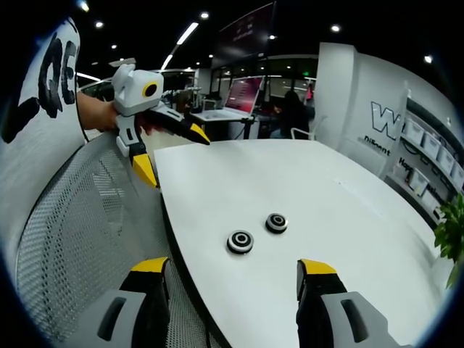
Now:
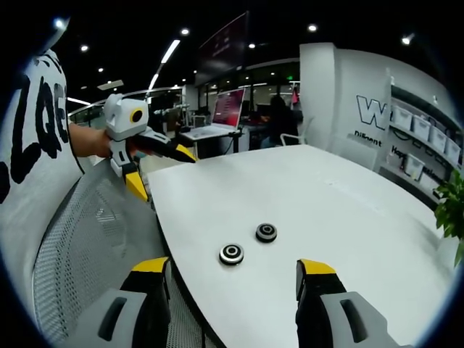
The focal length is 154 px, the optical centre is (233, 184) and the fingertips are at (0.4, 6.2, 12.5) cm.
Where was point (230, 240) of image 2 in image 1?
[239, 227]
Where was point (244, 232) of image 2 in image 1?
[254, 220]
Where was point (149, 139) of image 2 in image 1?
[161, 115]
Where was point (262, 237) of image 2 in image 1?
[273, 227]
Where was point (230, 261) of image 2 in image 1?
[239, 249]
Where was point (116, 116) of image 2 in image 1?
[126, 88]
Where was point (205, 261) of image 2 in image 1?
[211, 247]
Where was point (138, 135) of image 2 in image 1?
[149, 110]
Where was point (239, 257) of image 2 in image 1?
[248, 246]
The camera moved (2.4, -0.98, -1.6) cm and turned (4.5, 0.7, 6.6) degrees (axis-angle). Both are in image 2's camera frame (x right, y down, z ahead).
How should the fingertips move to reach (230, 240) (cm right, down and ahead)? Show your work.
Same point in image 1: (239, 227)
Lens distortion: too large to triangulate
Depth by eye ≈ 29.2 cm
Right of the camera ≈ -0.6 cm
Down from the camera ≈ 11.2 cm
Offset = (right, down, depth) − fingertips = (-0.6, 11.2, 29.2) − (0.4, 6.2, 12.5) = (-1.0, 5.0, 16.7) cm
Between the fingers? no
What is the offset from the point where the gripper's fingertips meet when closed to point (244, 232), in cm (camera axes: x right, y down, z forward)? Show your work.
Same point in image 1: (254, 220)
Lens distortion: small
With the camera's turn undone = (254, 220) rotated by (-4.5, -0.7, -6.6) degrees = (257, 230)
Disparity in x = 257 − 244 = 13 px
Pixels from centre = 257 − 233 = 24 px
Depth = (focal length × move right − pixels from centre × move ahead) ÷ disparity = (154 × 2.4 − 24 × (-1.6)) ÷ 13 = (369.6 − (-38.4)) ÷ 13 = 408 ÷ 13 = 31.4 cm
Right of the camera ≈ 2.4 cm
Down from the camera ≈ 10.2 cm
Offset = (right, down, depth) − fingertips = (2.4, 10.2, 31.4) − (0.4, 6.2, 12.5) = (2.0, 4.0, 18.9) cm
Between the fingers? no
